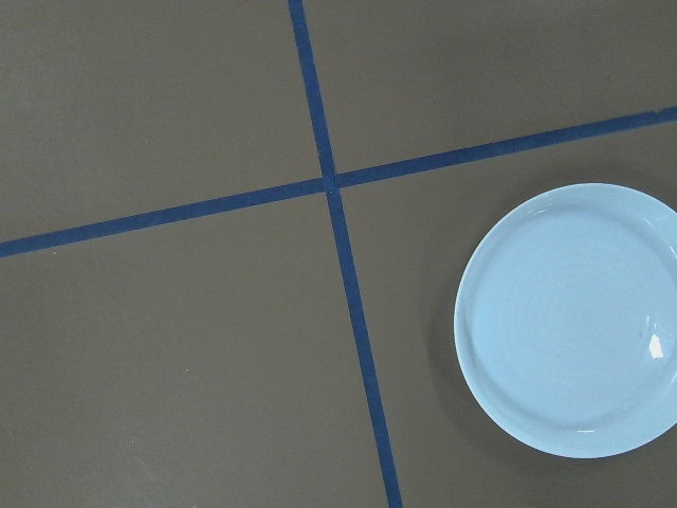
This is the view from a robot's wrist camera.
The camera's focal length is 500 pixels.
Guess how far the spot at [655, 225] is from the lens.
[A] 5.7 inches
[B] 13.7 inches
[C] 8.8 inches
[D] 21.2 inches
[B] 13.7 inches
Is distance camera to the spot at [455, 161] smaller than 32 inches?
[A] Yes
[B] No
[A] Yes
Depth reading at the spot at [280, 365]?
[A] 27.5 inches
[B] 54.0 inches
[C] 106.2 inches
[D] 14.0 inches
[D] 14.0 inches
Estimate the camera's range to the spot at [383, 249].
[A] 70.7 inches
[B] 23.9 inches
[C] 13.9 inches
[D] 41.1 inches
[C] 13.9 inches
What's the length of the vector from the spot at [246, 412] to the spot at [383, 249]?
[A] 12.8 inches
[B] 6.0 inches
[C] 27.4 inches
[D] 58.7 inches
[B] 6.0 inches
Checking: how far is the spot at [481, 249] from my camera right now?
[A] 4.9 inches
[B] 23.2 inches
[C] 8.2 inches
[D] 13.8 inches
[D] 13.8 inches
